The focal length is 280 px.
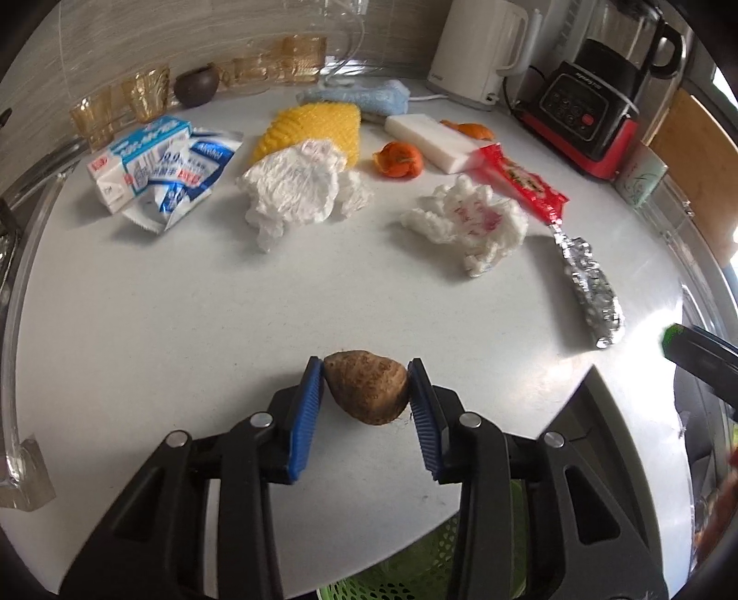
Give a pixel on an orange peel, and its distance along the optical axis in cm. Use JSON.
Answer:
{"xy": [399, 159], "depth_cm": 21.8}

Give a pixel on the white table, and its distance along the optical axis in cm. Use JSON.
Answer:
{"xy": [139, 323], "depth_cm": 13.0}

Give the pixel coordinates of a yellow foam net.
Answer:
(309, 134)

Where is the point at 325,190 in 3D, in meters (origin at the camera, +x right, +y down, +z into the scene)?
(-0.023, -0.067, 0.164)

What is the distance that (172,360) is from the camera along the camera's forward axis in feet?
0.408

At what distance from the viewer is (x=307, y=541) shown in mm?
90

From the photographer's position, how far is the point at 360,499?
0.344ft

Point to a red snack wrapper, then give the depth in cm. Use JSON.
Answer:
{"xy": [526, 185], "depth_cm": 24.8}

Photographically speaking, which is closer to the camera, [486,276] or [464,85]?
[486,276]

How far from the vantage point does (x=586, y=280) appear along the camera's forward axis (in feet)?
0.654

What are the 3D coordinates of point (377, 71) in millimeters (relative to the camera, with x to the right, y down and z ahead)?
(29, -470, 442)

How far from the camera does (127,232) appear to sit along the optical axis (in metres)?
0.164

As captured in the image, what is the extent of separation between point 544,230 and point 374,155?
7.01 inches

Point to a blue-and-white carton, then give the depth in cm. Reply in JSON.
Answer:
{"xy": [139, 162], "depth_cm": 16.9}

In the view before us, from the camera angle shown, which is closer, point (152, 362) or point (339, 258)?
point (152, 362)

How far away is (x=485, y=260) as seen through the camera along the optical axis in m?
0.169

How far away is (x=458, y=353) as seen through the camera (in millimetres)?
150

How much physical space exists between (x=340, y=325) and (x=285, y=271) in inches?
1.87

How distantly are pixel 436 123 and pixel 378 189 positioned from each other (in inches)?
5.88

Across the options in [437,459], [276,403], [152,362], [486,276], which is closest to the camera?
[437,459]

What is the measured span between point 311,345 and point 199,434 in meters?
0.074

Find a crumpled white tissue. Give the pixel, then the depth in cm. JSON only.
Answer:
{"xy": [295, 189], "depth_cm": 16.4}

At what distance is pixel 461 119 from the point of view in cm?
35.9
